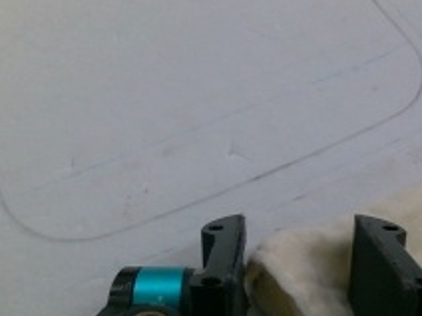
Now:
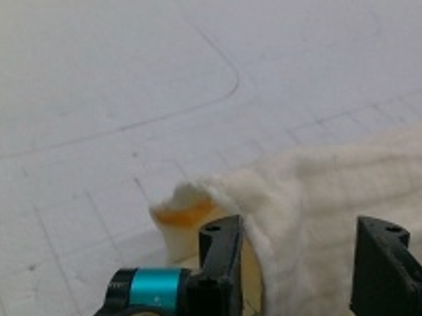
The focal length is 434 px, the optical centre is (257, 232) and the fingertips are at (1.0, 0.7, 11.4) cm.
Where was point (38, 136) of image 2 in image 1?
[135, 197]
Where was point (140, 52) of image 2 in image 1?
[269, 26]
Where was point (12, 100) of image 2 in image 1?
[95, 129]
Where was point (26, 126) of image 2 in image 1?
[117, 178]
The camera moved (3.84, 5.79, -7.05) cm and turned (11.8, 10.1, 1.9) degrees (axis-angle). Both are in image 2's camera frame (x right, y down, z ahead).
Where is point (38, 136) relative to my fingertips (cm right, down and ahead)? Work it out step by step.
Same point in image 1: (135, 197)
Lens distortion: small
Without the rotation = (135, 197) rotated by (-11.8, -10.1, -1.9) degrees = (46, 293)
Parallax in y = 293 − 136 = 157 px
Pixels from centre = 293 − 232 = 61 px
Depth = (focal length × move down − pixels from centre × move ahead) / parallax = (434 × 5.79 − 61 × (-7.05)) / 157 = (2512.86 − (-430.05)) / 157 = 2942.91 / 157 = 18.7 cm
Right of the camera = (x − centre x) × depth / focal length = (38 − 257) × 18.7 / 434 = -9.4 cm
Down from the camera = (y − centre y) × depth / focal length = (136 − 232) × 18.7 / 434 = -4.1 cm
Offset = (right, down, depth) − fingertips = (-9.4, -4.1, 18.7) − (1.0, 0.7, 11.4) = (-10.4, -4.8, 7.3) cm
Would closing now pinch that exact spot? no
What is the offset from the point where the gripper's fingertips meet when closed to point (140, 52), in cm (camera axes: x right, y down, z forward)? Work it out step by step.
Same point in image 1: (269, 26)
Lens distortion: small
Without the rotation = (269, 26) rotated by (-11.8, -10.1, -1.9) degrees = (189, 127)
Parallax in y = 127 − 52 = 75 px
Pixels from centre = 127 − 232 = -105 px
Depth = (focal length × move down − pixels from centre × move ahead) / parallax = (434 × 5.79 − (-105) × (-7.05)) / 75 = (2512.86 − 740.25) / 75 = 1772.61 / 75 = 23.6 cm
Right of the camera = (x − centre x) × depth / focal length = (140 − 257) × 23.6 / 434 = -6.4 cm
Down from the camera = (y − centre y) × depth / focal length = (52 − 232) × 23.6 / 434 = -9.8 cm
Offset = (right, down, depth) − fingertips = (-6.4, -9.8, 23.6) − (1.0, 0.7, 11.4) = (-7.4, -10.5, 12.2) cm
Would closing now pinch that exact spot? no
